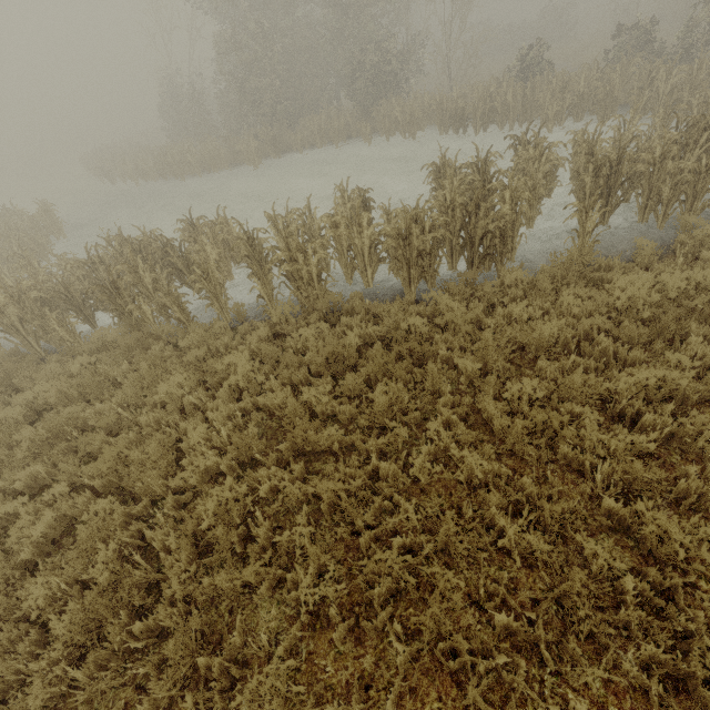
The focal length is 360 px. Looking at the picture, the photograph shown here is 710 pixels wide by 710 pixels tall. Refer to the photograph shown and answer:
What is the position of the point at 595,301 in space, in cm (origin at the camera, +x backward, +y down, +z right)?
(-634, -96, 429)

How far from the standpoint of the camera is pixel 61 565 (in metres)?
4.74

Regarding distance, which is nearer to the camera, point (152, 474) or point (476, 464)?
point (476, 464)

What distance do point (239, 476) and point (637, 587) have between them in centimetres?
475

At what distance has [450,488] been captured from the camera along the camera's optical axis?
4.45 meters

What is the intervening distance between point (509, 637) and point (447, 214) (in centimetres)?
707

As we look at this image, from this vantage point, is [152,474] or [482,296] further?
[482,296]

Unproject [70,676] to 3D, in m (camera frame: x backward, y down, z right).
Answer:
(-3.70, 3.35, -2.97)

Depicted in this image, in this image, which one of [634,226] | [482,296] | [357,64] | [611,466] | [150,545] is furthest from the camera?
[357,64]

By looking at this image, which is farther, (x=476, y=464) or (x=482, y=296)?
(x=482, y=296)

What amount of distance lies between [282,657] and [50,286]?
1055 cm

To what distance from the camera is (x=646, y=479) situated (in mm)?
3625

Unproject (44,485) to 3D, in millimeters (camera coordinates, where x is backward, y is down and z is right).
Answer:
(-5902, 2167, -5155)

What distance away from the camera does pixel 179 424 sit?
6.27 meters

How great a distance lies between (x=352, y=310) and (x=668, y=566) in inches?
237

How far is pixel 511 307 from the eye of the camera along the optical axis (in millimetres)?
6141

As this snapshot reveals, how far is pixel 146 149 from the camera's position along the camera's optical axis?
26641 millimetres

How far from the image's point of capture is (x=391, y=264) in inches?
300

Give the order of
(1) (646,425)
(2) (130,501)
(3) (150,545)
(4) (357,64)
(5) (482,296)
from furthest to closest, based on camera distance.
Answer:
(4) (357,64), (5) (482,296), (2) (130,501), (3) (150,545), (1) (646,425)

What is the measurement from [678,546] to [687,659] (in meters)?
0.83

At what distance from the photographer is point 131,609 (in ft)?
13.0

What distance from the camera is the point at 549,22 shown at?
34094 mm

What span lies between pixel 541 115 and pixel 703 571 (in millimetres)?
17754
